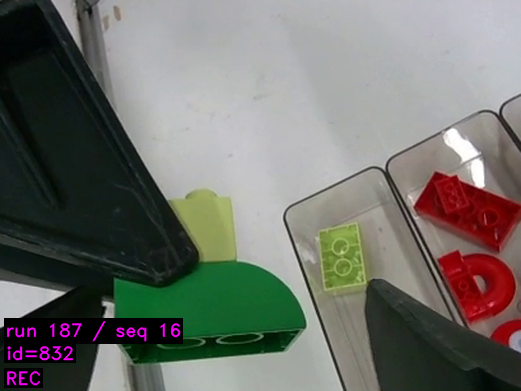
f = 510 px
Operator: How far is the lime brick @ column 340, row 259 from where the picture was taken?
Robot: 37.4 cm
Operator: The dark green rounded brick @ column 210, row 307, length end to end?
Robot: 4.6 cm
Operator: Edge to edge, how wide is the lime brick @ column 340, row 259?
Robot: 3.3 cm
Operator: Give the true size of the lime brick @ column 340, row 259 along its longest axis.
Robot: 4.7 cm
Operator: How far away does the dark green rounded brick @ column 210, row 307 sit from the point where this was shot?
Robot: 12.5 cm
